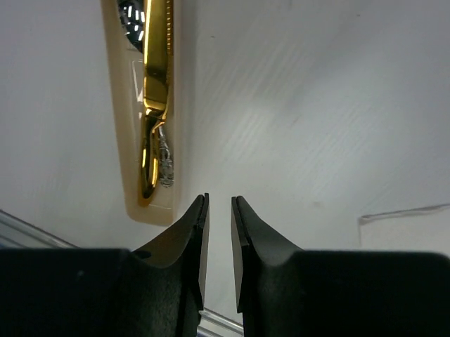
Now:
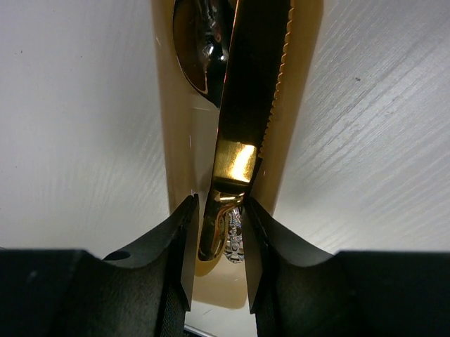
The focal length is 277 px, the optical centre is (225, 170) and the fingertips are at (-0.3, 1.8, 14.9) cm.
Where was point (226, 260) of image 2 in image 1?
[160, 186]
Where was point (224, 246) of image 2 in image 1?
[158, 172]
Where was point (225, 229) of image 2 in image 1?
[156, 147]
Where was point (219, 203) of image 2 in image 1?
[149, 119]
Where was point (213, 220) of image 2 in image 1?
[147, 139]
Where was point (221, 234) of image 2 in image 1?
[154, 153]
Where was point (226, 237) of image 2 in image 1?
[158, 161]
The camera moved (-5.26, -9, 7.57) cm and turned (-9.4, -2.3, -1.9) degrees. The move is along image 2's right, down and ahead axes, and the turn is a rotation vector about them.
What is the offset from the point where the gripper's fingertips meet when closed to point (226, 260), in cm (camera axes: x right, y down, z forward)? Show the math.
In image 1: (160, 186)
Lens distortion: small
Corrected for the turn = (160, 186) rotated by (9.4, 2.3, 1.9) degrees = (172, 139)
Parallax in y = 139 - 260 = -121 px
Pixels from centre = 139 - 170 = -31 px
Depth = (focal length * move down - pixels from centre * move ahead) / parallax = (277 * (-9) - (-31) * 7.57) / (-121) = (-2493 - (-234.67)) / (-121) = -2258.33 / (-121) = 18.7 cm
Right of the camera = (x - centre x) * depth / focal length = (226 - 225) * 18.7 / 277 = 0.1 cm
Down from the camera = (y - centre y) * depth / focal length = (260 - 170) * 18.7 / 277 = 6.1 cm
Offset = (right, down, depth) - fingertips = (0.1, 6.1, 18.7) - (-0.3, 1.8, 14.9) = (0.4, 4.3, 3.8) cm
If I closed now, would that point be between the fingertips? no
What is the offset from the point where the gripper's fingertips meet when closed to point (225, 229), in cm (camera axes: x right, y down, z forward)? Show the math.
In image 1: (156, 147)
Lens distortion: small
Corrected for the turn = (156, 147) rotated by (9.4, 2.3, 1.9) degrees = (168, 98)
Parallax in y = 98 - 229 = -131 px
Pixels from centre = 98 - 170 = -72 px
Depth = (focal length * move down - pixels from centre * move ahead) / parallax = (277 * (-9) - (-72) * 7.57) / (-131) = (-2493 - (-545.04)) / (-131) = -1947.96 / (-131) = 14.9 cm
Right of the camera = (x - centre x) * depth / focal length = (225 - 225) * 14.9 / 277 = 0.0 cm
Down from the camera = (y - centre y) * depth / focal length = (229 - 170) * 14.9 / 277 = 3.2 cm
Offset = (right, down, depth) - fingertips = (0.0, 3.2, 14.9) - (-0.3, 1.8, 14.9) = (0.3, 1.4, 0.0) cm
If I closed now, would that point be between the fingertips? yes
